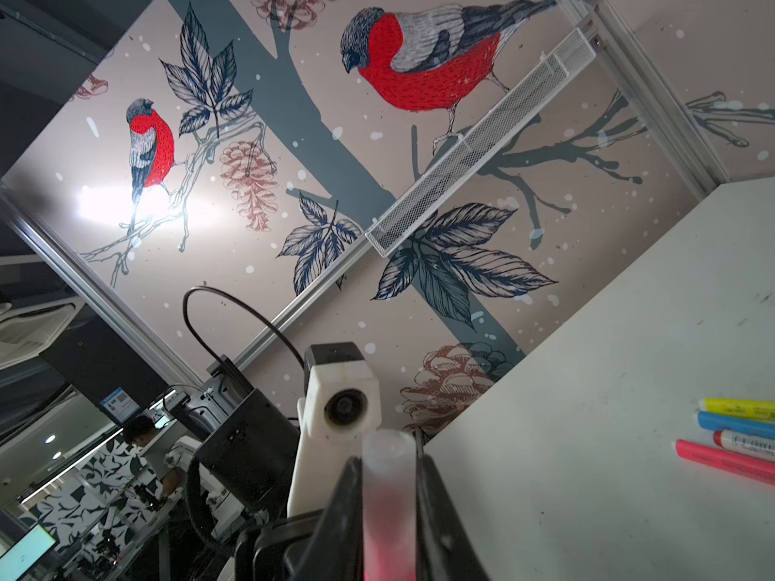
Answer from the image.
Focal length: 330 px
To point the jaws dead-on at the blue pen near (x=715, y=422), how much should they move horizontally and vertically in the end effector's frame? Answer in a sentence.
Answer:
Move 30.5 cm right and 15.5 cm down.
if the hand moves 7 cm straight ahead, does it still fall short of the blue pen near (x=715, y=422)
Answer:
yes
